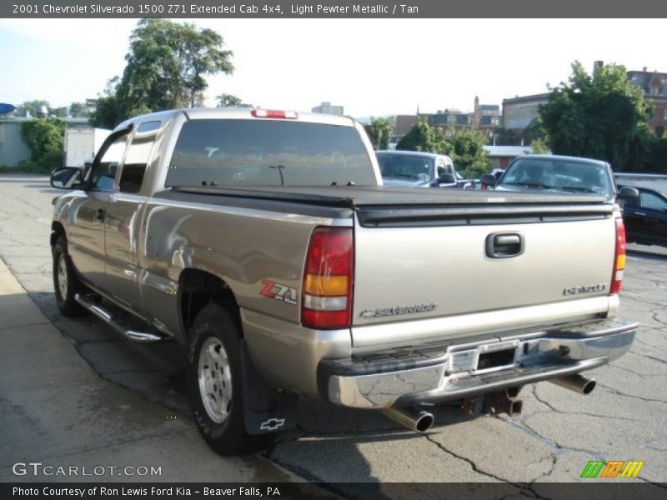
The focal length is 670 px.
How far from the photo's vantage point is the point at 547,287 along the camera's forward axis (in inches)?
149

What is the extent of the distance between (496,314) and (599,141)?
122 feet

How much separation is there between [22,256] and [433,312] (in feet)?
30.7

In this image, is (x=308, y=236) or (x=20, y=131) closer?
(x=308, y=236)

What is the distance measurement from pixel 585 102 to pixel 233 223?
3803 centimetres

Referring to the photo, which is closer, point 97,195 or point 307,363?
point 307,363

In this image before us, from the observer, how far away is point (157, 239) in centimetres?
442

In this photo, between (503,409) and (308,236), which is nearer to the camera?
(308,236)

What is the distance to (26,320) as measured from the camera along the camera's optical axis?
268 inches

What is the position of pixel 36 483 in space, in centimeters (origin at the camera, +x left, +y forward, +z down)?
(156, 349, 123)

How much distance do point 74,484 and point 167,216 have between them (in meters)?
1.69

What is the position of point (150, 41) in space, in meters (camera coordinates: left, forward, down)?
(12.72, 46.31, -14.52)

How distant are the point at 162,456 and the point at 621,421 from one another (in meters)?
3.05

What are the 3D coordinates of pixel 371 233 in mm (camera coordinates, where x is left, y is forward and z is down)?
(-176, 3092, -75)

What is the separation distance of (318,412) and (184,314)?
3.72 feet

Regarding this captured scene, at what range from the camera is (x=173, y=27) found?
47938mm

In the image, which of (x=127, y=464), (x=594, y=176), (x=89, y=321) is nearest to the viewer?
(x=127, y=464)

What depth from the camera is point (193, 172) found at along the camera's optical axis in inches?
190

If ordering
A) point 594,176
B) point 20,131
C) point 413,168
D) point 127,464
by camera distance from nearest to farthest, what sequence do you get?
point 127,464 → point 594,176 → point 413,168 → point 20,131

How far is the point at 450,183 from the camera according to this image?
13.2 m

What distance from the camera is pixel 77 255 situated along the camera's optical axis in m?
6.22

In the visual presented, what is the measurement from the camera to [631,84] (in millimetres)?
38438

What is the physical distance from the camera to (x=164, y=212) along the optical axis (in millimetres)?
4359
